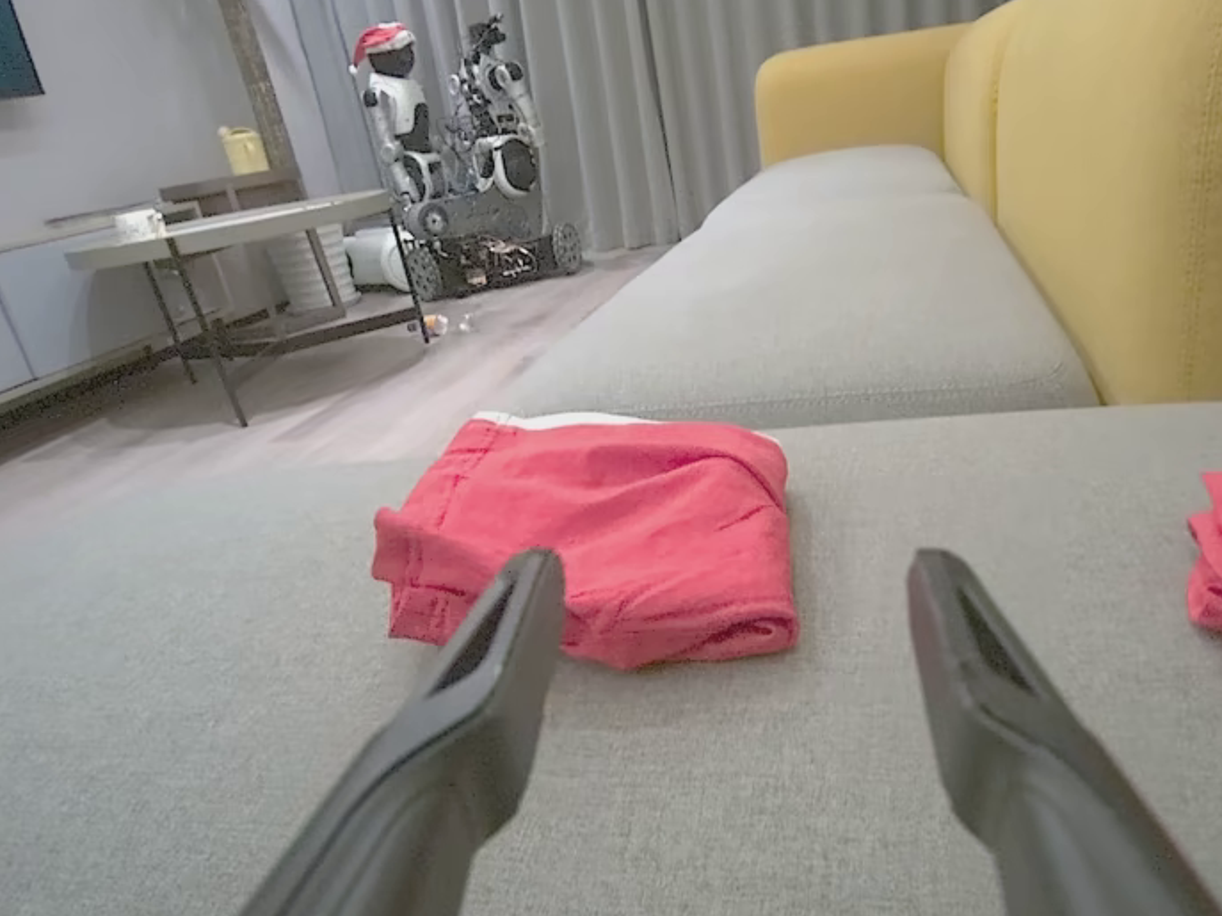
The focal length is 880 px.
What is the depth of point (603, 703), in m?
0.315
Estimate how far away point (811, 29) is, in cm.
343.1
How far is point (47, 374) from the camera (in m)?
2.232
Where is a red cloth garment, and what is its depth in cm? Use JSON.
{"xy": [646, 497], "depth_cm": 36.5}
